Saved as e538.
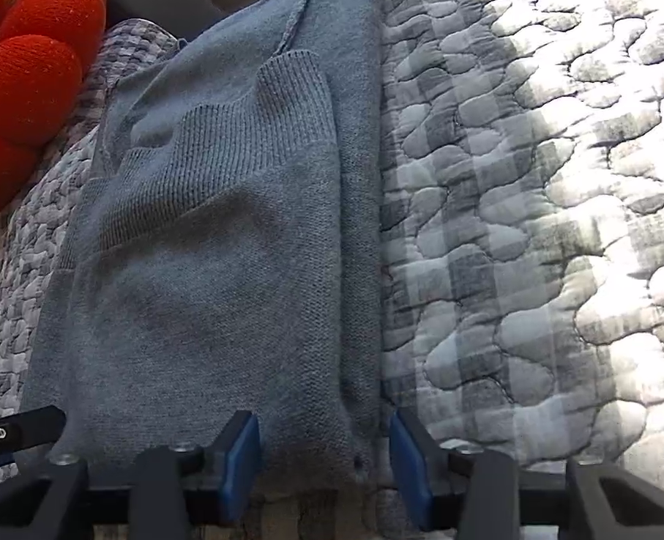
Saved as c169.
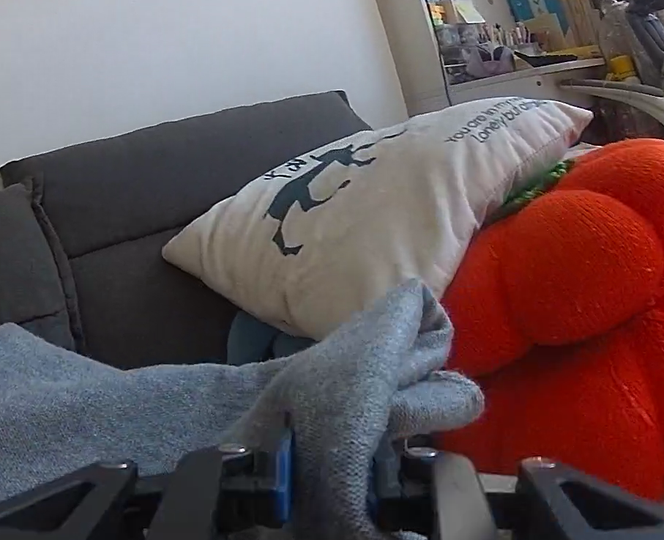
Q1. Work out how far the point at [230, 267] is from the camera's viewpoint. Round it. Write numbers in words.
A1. Fifty-seven centimetres.

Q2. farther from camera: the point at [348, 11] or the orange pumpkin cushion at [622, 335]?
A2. The point at [348, 11].

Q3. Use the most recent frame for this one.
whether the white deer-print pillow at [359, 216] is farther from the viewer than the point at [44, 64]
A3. No.

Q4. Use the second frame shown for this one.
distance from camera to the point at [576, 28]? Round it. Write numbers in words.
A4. One hundred fifty-five centimetres.

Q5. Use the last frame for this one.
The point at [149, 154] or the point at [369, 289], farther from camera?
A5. The point at [149, 154].

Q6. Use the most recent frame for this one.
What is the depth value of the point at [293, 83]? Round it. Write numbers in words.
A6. One hundred seven centimetres.

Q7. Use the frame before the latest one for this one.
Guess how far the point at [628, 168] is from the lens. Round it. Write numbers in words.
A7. Sixteen centimetres.

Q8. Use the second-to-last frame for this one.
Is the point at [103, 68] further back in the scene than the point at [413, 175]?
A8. Yes.

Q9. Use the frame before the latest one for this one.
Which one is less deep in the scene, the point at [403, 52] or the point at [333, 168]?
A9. The point at [333, 168].

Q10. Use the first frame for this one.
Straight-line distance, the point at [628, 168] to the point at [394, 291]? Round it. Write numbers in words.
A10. Nine centimetres.

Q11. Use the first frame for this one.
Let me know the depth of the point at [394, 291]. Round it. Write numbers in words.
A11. Nineteen centimetres.

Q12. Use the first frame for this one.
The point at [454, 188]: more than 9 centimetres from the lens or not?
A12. Yes.

